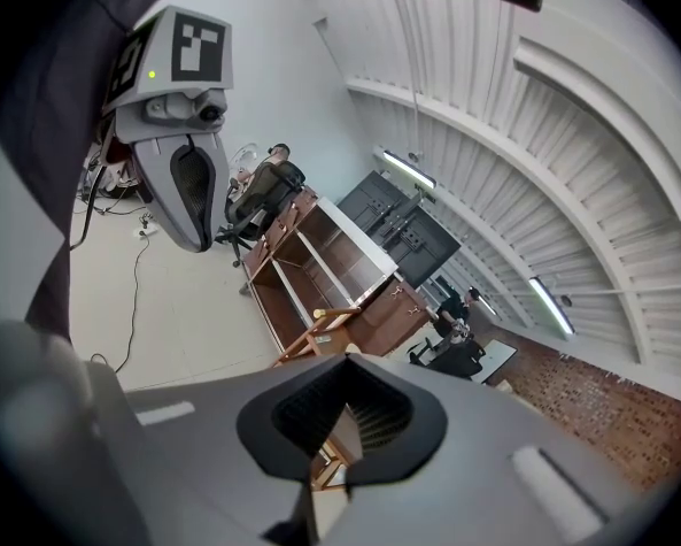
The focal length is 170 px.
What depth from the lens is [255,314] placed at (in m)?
1.353

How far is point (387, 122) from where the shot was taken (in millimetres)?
2430

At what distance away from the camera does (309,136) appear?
246.7 cm

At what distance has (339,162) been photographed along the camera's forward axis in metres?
3.168

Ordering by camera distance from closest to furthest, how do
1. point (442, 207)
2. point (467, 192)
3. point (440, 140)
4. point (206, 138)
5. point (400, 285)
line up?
point (206, 138), point (400, 285), point (440, 140), point (467, 192), point (442, 207)

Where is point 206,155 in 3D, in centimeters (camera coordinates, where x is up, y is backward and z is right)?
(10.4, -11.6, -12.3)

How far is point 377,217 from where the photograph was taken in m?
1.543

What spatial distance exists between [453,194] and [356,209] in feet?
7.891

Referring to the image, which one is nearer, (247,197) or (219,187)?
(219,187)

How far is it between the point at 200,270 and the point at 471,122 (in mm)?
2926

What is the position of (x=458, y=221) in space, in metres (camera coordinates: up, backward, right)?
(1.123, -3.238, 2.582)

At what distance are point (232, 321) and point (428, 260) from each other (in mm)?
1664

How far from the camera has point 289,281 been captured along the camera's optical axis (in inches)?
49.36

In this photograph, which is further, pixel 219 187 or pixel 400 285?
pixel 400 285

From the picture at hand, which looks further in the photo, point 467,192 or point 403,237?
point 467,192

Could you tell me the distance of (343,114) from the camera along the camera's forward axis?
96.98 inches

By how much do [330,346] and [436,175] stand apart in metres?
3.452

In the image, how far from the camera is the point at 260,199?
1401 mm

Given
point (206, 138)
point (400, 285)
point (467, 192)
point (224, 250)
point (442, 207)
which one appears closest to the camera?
point (206, 138)

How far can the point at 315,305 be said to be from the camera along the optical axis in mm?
1268

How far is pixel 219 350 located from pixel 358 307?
892mm

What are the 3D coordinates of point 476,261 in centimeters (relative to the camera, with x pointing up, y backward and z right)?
(27.1, -369.5, 342.8)

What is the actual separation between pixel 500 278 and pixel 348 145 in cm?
471.6
